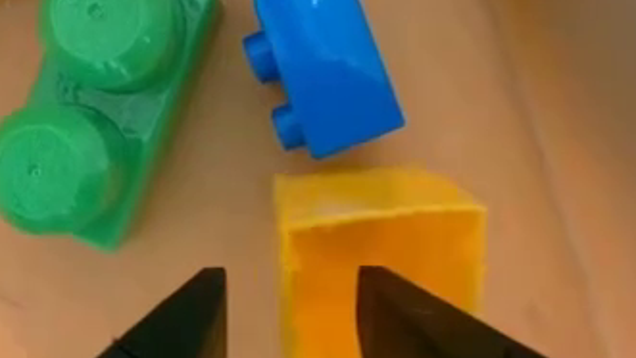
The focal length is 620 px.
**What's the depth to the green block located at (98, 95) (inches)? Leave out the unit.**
5.1

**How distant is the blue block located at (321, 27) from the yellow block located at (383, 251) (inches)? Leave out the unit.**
1.8

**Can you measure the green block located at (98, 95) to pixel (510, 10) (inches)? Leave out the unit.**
3.8

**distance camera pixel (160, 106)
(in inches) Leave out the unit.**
5.2

